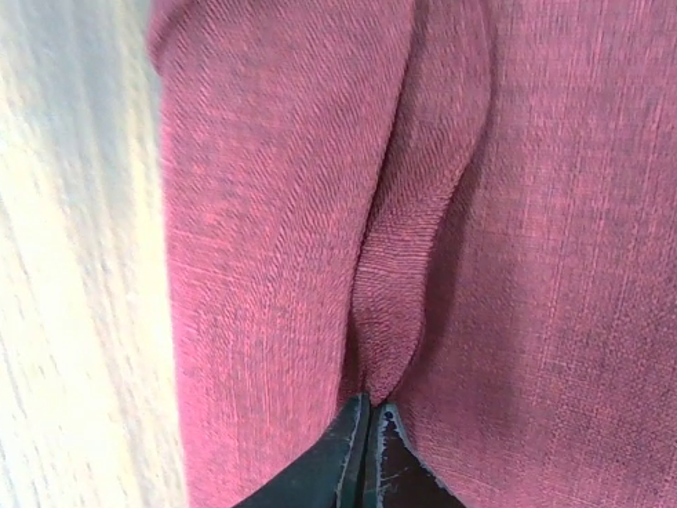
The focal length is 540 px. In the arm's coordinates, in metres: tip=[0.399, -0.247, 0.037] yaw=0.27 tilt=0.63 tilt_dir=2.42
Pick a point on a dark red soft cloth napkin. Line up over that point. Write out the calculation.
Dark red soft cloth napkin: at (532, 214)
Where the gripper would land: (386, 396)
Offset right in the picture ≈ 0.038 m
Offset up in the picture ≈ 0.054 m
Picture right, in the arm's axes = (cos(yaw), sin(yaw)) = (cos(0.27), sin(0.27)) = (0.964, 0.267)
Picture up, in the arm's axes = (-sin(yaw), cos(yaw)) = (-0.267, 0.964)
Move = offset right × picture right + offset up × picture up = 0.038 × (0.964, 0.267) + 0.054 × (-0.267, 0.964) = (0.022, 0.062) m
Goal = tip + move = (0.399, -0.247) + (0.022, 0.062) = (0.421, -0.185) m
Distance to move = √(0.022² + 0.062²) = 0.066 m
Lined up already (within 0.02 m)? 0.066 ≥ 0.02, so no
